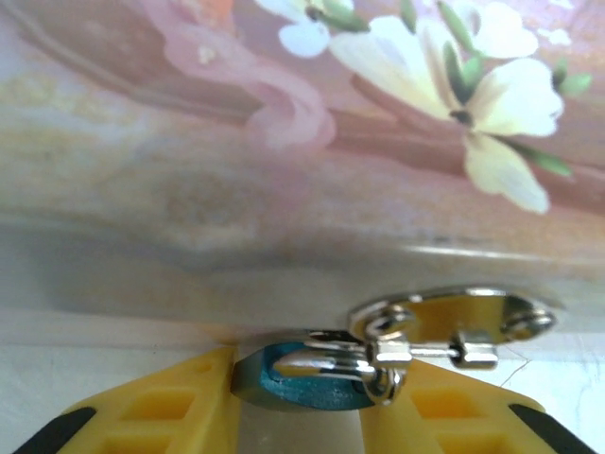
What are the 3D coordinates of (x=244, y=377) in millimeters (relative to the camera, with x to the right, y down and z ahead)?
(-11, 31, 76)

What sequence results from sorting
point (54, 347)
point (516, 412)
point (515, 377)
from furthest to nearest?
point (515, 377) → point (54, 347) → point (516, 412)

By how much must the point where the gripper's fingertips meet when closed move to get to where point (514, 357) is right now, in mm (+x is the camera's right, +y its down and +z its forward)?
(69, 6, 24)

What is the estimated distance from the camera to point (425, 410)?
0.231 ft

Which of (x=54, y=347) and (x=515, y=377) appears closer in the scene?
(x=54, y=347)

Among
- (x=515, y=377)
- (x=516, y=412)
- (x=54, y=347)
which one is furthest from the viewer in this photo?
(x=515, y=377)

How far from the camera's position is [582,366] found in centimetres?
12.2

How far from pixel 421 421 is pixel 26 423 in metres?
0.090

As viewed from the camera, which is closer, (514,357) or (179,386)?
(179,386)

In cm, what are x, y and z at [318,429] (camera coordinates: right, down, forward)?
(0.6, 5.4, 9.9)

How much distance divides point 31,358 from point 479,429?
0.102m

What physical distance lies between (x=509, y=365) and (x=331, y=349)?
0.269 ft

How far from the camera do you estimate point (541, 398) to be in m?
0.114

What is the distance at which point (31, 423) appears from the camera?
88mm

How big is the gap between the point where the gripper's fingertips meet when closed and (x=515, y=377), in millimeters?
73

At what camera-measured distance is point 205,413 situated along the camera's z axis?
6.1 cm

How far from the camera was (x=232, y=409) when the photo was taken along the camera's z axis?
0.254 feet

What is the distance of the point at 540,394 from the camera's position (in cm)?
11.5

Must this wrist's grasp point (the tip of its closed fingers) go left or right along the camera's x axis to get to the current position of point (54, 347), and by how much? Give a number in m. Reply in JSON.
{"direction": "left", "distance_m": 0.063}

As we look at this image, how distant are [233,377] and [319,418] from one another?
34 mm

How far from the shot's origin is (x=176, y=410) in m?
0.071

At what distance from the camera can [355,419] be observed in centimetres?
10.2

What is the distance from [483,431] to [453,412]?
0.012 m

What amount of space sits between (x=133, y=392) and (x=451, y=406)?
0.060m

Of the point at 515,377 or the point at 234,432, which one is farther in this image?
the point at 515,377

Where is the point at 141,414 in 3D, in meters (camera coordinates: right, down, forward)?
(-0.028, 0.034, 0.067)

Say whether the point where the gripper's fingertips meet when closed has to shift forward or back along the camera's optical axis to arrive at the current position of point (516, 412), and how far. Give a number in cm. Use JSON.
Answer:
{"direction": "back", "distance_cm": 3.2}
